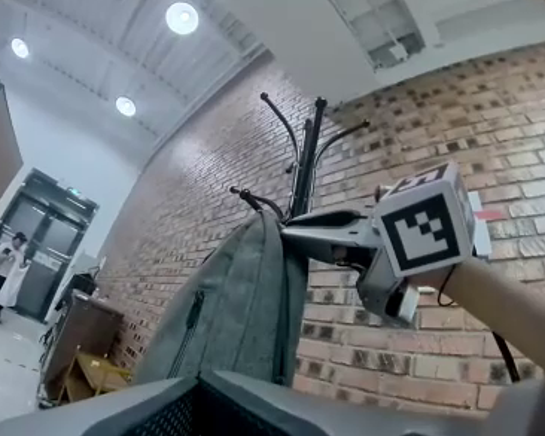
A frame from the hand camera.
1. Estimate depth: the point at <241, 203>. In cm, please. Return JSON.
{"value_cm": 138.9}
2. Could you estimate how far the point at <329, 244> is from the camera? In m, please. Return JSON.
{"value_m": 0.248}
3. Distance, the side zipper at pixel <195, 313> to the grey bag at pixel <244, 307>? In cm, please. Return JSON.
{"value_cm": 5.4}
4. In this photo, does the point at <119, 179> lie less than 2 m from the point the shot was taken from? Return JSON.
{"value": false}
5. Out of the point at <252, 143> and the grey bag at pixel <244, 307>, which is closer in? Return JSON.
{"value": "grey bag at pixel <244, 307>"}
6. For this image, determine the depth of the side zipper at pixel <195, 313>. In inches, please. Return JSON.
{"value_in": 7.8}
